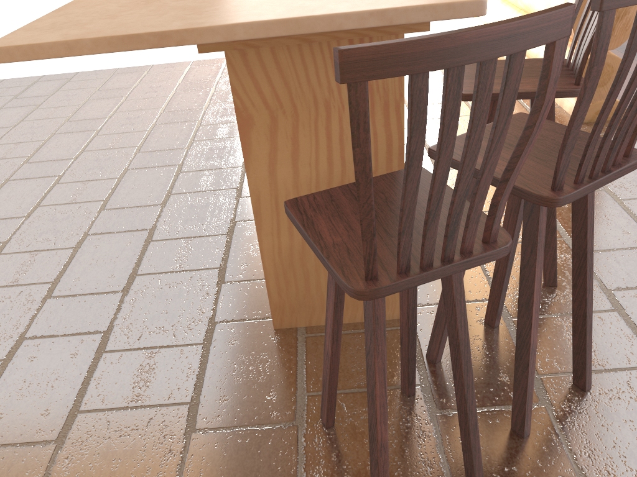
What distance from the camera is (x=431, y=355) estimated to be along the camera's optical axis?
6.62ft

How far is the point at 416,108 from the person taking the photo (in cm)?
83

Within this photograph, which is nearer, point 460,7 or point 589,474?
point 460,7

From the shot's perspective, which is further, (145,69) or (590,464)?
(145,69)

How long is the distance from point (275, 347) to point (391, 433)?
59 cm

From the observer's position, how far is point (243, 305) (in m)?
2.39

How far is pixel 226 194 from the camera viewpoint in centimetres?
329

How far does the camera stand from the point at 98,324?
2375 mm

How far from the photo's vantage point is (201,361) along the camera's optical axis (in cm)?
213

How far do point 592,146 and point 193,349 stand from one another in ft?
5.25

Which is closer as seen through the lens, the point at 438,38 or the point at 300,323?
the point at 438,38

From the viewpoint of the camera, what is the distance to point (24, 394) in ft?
6.80

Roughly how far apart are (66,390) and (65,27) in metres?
1.32

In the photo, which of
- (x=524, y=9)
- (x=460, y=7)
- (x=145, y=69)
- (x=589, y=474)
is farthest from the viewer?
(x=145, y=69)

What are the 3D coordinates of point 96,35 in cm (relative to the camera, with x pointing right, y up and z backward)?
(-52, 48, -130)

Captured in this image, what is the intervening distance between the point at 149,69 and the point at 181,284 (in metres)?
3.99

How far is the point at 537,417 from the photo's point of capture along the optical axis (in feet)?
5.86

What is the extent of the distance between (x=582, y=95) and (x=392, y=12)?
46 cm

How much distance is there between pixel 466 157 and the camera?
93cm

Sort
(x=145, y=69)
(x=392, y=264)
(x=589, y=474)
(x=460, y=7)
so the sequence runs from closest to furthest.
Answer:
(x=392, y=264)
(x=460, y=7)
(x=589, y=474)
(x=145, y=69)

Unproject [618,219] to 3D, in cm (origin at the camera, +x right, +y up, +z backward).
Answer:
(146, 9, -269)

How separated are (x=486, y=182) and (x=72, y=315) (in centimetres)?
205

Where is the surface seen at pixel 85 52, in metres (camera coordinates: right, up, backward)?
(-0.55, 0.44, -1.30)
